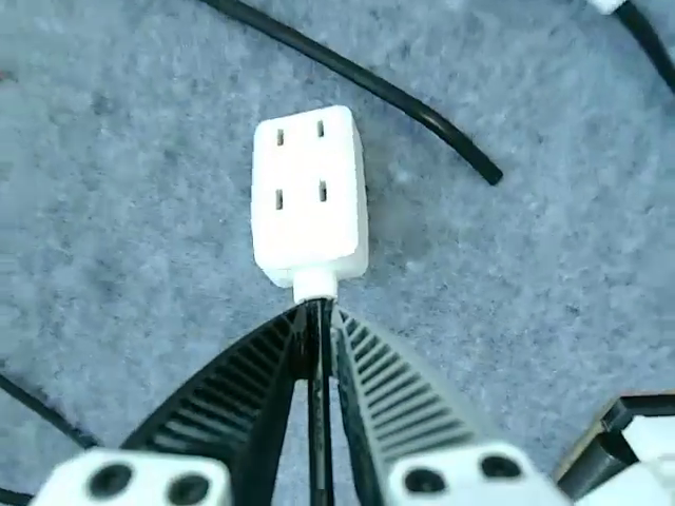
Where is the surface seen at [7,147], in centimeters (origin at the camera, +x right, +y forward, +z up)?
(-11.5, 16.7, 3.7)

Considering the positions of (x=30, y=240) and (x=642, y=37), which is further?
(x=30, y=240)

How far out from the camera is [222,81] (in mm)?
152

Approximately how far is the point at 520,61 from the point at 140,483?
0.141 m

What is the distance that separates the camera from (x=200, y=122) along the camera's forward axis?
15.7 cm

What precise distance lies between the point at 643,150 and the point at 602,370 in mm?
79

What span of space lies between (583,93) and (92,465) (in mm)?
153

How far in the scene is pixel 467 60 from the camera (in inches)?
5.59

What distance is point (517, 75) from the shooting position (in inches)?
5.59

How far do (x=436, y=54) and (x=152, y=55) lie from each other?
0.088 meters

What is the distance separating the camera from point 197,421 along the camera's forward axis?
0.290 feet

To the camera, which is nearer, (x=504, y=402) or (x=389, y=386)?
(x=389, y=386)

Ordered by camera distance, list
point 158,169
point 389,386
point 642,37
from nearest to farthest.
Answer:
point 389,386
point 642,37
point 158,169

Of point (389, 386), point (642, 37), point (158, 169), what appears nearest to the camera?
point (389, 386)

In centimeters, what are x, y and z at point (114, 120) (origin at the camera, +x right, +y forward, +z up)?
(-7.4, 15.9, 4.4)

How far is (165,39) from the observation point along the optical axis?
0.489 ft

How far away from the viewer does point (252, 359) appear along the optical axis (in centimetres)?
10.6

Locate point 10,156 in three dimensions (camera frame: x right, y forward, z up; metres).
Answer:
(-0.115, 0.168, 0.034)

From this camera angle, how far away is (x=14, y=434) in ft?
0.711

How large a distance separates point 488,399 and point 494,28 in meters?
0.129

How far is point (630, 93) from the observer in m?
0.140
